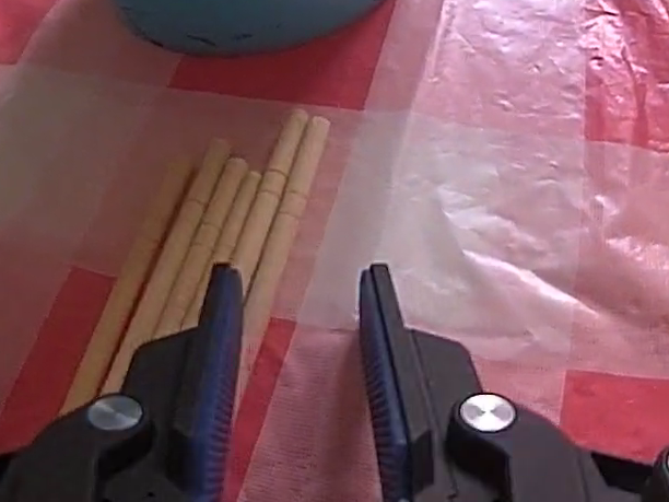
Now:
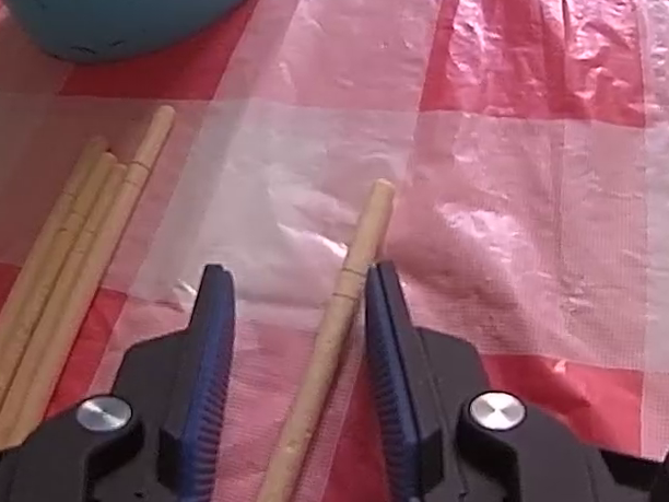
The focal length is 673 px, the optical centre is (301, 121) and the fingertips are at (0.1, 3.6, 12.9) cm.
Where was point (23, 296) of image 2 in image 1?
[155, 317]
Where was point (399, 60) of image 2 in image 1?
[555, 86]
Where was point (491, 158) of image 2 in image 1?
[657, 191]
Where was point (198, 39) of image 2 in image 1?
[331, 42]
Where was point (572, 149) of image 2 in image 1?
out of view
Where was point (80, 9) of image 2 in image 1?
out of view
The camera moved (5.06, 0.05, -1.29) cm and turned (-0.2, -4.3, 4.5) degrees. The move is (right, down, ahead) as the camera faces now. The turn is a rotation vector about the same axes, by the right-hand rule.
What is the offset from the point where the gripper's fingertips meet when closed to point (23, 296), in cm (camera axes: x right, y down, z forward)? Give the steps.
Same point in image 1: (155, 317)
Lens distortion: too large to triangulate
Estimated depth ≈ 14.9 cm
Right of the camera ≈ -6.7 cm
Down from the camera ≈ 4.2 cm
Offset = (right, down, depth) − fingertips = (-6.7, 4.2, 14.9) − (0.1, 3.6, 12.9) = (-6.8, 0.6, 2.0) cm
Between the fingers? no
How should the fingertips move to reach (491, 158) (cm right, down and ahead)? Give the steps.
Same point in image 1: (657, 191)
Lens distortion: too large to triangulate
Estimated depth ≈ 14.3 cm
Right of the camera = (x − centre x) × depth ÷ focal length = (491 − 301) × 14.3 ÷ 673 = 4.0 cm
Down from the camera = (y − centre y) × depth ÷ focal length = (158 − 121) × 14.3 ÷ 673 = 0.8 cm
Offset = (right, down, depth) − fingertips = (4.0, 0.8, 14.3) − (0.1, 3.6, 12.9) = (3.9, -2.8, 1.4) cm
Between the fingers? no
